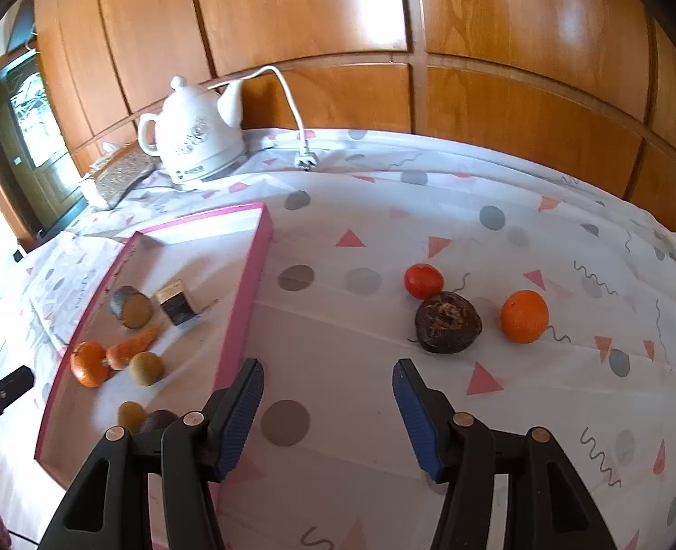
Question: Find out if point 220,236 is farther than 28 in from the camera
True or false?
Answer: False.

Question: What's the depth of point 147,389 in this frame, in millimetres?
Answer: Roughly 166 mm.

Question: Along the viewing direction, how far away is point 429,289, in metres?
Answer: Roughly 0.199 m.

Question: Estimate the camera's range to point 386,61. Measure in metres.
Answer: Roughly 0.318 m.

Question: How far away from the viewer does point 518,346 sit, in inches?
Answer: Roughly 6.8 in.

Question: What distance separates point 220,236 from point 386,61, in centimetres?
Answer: Roughly 33.6 cm.

